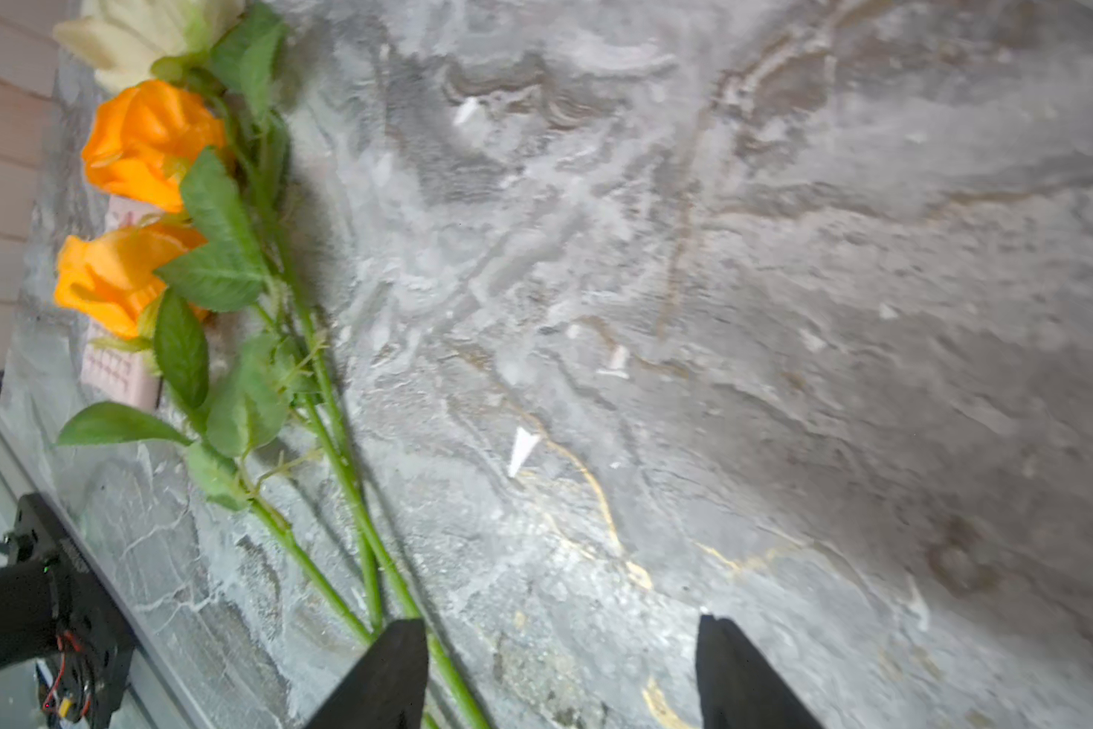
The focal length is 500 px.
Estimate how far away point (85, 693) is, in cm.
32.4
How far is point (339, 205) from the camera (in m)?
0.25
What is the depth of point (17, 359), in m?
0.46
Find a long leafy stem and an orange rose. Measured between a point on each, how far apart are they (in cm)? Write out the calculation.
Long leafy stem: at (273, 389), depth ~ 24.2 cm
Orange rose: at (155, 129), depth ~ 25.1 cm
Offset in the image plane ~ 13.8 cm
Depth offset = 25.1 - 24.2 = 0.9 cm
Distance = sqrt(offset in the image plane**2 + depth offset**2) = sqrt(13.8**2 + 0.9**2) = 13.8 cm
